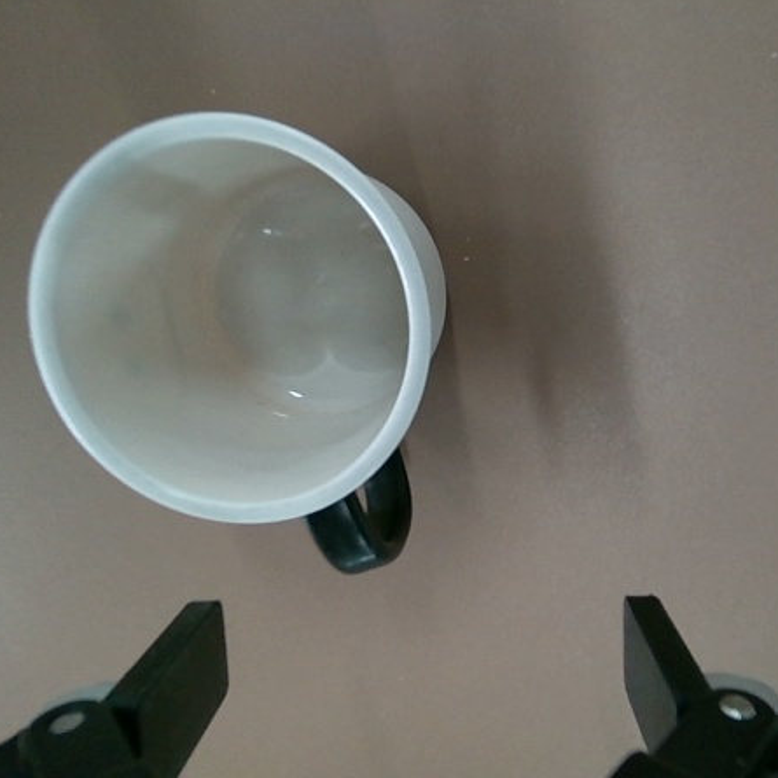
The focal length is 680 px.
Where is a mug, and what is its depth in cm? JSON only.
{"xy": [235, 292], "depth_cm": 24.3}
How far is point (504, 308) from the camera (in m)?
0.237
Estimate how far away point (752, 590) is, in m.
0.251
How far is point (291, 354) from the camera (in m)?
0.245
